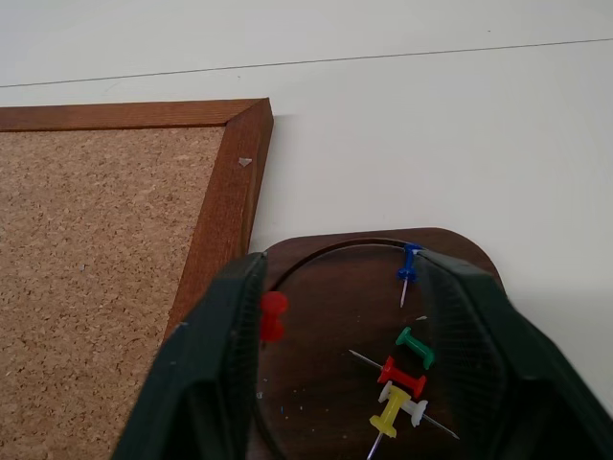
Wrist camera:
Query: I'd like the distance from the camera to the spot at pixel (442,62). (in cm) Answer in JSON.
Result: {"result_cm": 23}
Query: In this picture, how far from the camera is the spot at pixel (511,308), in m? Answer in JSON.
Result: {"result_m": 0.07}
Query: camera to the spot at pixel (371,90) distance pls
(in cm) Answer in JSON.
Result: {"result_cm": 22}
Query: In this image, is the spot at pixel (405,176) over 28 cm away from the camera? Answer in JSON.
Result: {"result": false}
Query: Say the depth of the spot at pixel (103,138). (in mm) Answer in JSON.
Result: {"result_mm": 197}
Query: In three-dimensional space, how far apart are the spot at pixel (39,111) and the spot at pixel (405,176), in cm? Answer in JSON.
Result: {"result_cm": 21}
